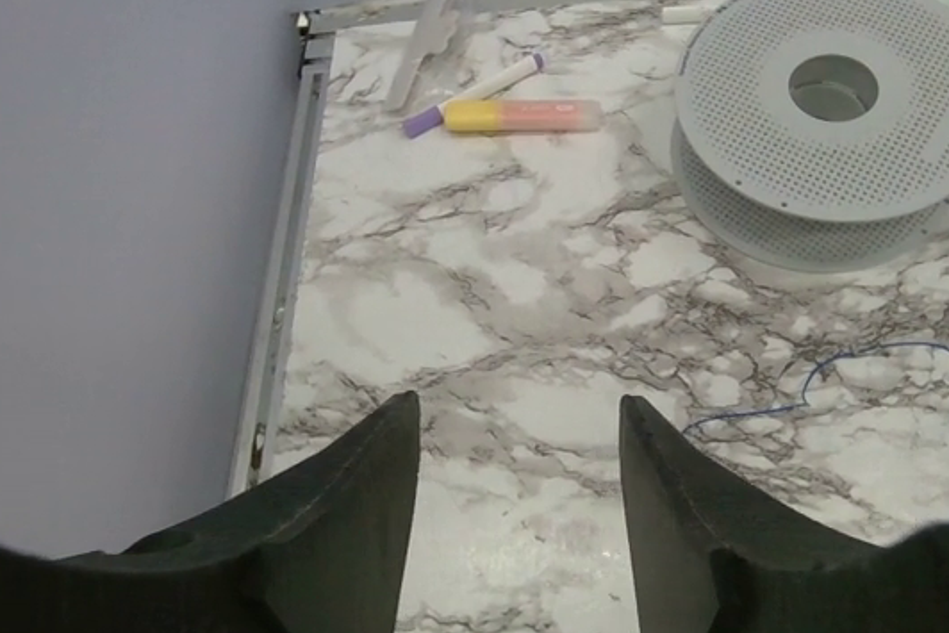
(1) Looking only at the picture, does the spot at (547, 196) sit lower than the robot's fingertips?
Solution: no
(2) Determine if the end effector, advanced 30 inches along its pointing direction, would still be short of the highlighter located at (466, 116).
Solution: no
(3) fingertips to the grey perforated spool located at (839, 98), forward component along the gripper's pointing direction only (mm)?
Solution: 324
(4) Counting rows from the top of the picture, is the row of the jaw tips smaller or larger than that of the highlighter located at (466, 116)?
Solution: larger
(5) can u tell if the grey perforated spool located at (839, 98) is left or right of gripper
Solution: right
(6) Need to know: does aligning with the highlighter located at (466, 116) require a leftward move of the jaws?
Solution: yes
